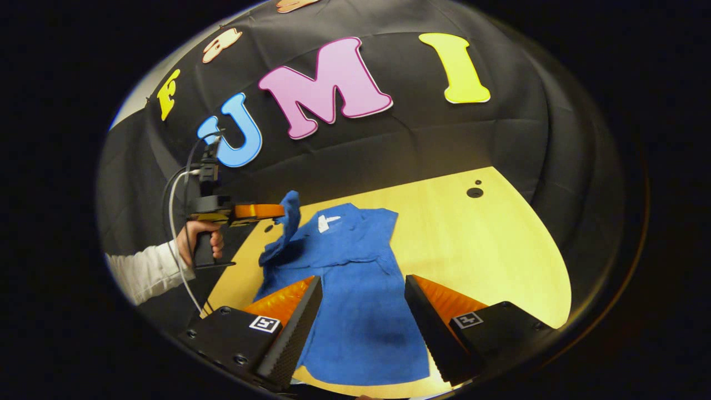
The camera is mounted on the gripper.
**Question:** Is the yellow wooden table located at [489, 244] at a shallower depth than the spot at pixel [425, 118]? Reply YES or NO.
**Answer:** YES

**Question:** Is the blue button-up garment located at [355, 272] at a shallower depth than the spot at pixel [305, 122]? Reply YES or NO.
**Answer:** YES

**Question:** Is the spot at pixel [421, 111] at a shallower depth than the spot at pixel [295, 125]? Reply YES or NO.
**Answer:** YES

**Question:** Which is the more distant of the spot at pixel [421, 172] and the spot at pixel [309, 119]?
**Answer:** the spot at pixel [421, 172]

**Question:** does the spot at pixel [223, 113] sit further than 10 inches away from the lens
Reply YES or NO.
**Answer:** YES

